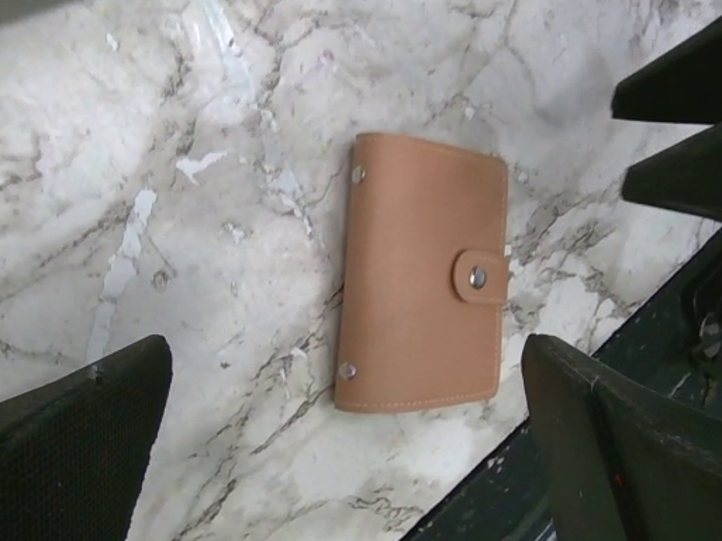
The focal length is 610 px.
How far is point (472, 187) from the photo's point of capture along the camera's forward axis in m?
0.250

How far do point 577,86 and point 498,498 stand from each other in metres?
0.217

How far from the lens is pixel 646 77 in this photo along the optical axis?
235 mm

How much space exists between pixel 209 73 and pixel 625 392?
165 mm

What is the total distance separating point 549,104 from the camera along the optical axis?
0.307 meters

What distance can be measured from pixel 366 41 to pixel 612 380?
17.8cm

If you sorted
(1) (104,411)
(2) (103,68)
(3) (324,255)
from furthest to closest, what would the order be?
(3) (324,255), (2) (103,68), (1) (104,411)

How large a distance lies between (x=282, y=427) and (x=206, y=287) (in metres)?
0.060

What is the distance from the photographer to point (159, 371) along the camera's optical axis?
142mm

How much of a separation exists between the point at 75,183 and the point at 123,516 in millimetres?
104

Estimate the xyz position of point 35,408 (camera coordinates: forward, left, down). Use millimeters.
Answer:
(96, 51, 21)

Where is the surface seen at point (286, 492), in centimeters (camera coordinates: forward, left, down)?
(22.8, 2.8, 8.3)

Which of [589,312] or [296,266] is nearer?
[296,266]

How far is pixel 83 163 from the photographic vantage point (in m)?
0.184

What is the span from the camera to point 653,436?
83 millimetres

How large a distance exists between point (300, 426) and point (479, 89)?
0.553ft

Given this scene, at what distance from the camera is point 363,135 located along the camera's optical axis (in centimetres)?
23.0

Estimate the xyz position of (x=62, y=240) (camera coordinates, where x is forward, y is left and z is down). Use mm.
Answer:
(181, 88, -9)

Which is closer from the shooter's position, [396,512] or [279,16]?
[279,16]

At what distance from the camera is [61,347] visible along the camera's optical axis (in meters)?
0.182

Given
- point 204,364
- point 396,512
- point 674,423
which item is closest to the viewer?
point 674,423

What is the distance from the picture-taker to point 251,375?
0.715 feet
